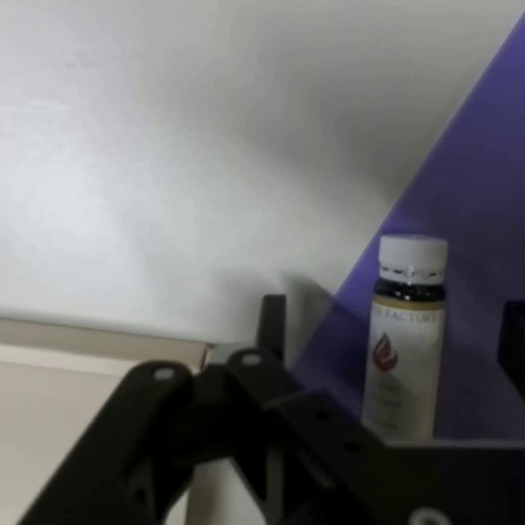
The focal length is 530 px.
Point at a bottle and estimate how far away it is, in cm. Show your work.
Location: (407, 358)
Edge pixels: (369, 335), (442, 342)
Size in the image = √((442 − 369)² + (342 − 335)²) = 73 px
Actual size ≈ 2.3 cm
Distance from the camera = focal length × actual size ÷ size in the image = 530 × 2.3 ÷ 73 = 16.7 cm
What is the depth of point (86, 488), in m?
0.08
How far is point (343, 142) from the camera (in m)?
0.18
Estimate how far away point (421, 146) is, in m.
0.18
